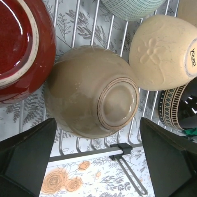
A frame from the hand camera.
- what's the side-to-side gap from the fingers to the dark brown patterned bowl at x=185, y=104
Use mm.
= right: 139
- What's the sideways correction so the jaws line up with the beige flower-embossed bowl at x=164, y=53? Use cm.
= right: 8.1
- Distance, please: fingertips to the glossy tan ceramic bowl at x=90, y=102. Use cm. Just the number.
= 2.1
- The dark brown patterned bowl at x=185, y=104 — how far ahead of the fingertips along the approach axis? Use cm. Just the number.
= 7.9
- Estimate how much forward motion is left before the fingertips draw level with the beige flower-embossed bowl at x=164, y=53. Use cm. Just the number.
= 8.9
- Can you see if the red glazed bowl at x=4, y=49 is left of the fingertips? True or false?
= true
